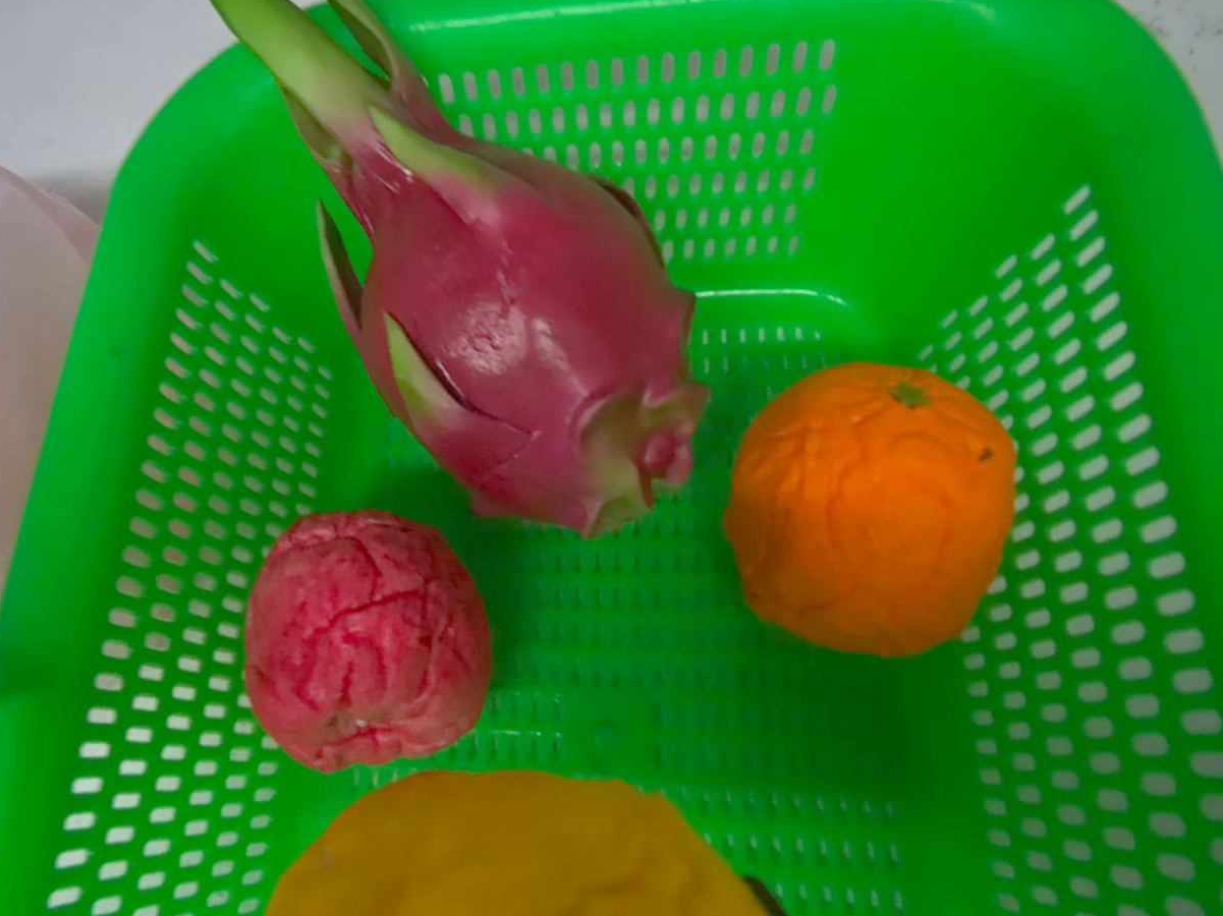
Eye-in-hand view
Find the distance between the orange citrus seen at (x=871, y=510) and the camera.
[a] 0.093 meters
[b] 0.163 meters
[b]
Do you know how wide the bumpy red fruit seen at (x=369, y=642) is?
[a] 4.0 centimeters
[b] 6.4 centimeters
[b]
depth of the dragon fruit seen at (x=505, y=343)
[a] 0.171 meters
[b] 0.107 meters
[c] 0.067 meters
[a]
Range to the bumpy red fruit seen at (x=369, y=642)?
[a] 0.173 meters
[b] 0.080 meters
[a]
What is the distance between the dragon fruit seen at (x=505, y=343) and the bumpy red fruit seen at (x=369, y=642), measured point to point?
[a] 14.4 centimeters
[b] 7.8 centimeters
[b]
